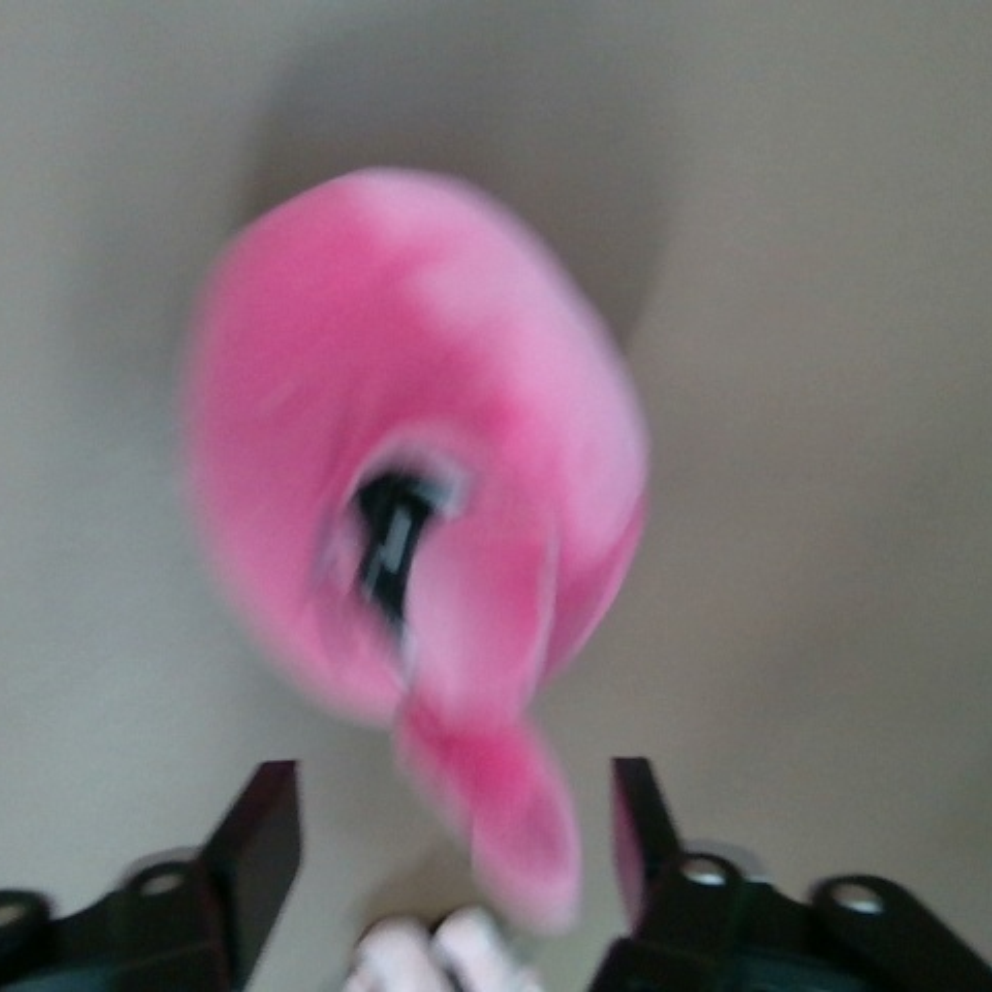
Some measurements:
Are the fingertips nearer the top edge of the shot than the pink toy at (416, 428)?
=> No
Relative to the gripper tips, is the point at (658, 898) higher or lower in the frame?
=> Lower
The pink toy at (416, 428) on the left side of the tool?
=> Yes
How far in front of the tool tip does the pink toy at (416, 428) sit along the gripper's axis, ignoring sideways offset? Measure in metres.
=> About 0.109 m
